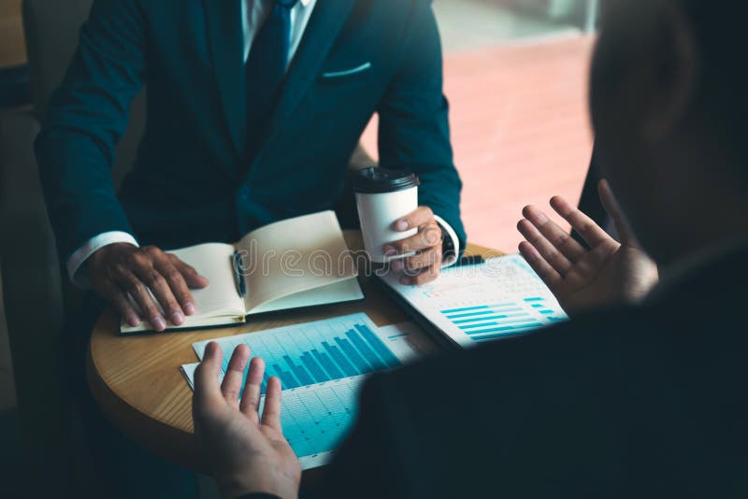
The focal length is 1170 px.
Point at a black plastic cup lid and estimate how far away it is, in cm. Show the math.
Position in the image: (383, 180)
Opposite edges: (353, 181), (417, 179)
Size in pixels = sqrt((417 - 353)^2 + (181 - 179)^2) = 64 px
Actual size ≈ 8.0 cm
Depth = focal length * actual size / size in pixels = 1170 * 8.0 / 64 = 146.2 cm
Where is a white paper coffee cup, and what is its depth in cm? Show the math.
Position in the image: (384, 207)
Opposite edges: (380, 263), (387, 169)
Size in pixels = sqrt((387 - 380)^2 + (263 - 169)^2) = 94 px
Actual size ≈ 12.0 cm
Depth = focal length * actual size / size in pixels = 1170 * 12.0 / 94 = 149.4 cm
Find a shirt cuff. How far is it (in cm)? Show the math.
Position in the image: (92, 249)
Opposite edges: (67, 276), (125, 232)
Size in pixels = sqrt((125 - 67)^2 + (276 - 232)^2) = 73 px
Actual size ≈ 9.8 cm
Depth = focal length * actual size / size in pixels = 1170 * 9.8 / 73 = 157.1 cm
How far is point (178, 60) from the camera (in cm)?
176.8
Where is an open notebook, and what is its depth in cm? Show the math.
Position in the image: (269, 271)
Opposite edges: (122, 323), (348, 250)
Size in pixels = sqrt((348 - 122)^2 + (323 - 250)^2) = 237 px
Actual size ≈ 31.0 cm
Depth = focal length * actual size / size in pixels = 1170 * 31.0 / 237 = 153.0 cm
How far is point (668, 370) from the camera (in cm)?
87.7
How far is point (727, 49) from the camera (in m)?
0.855
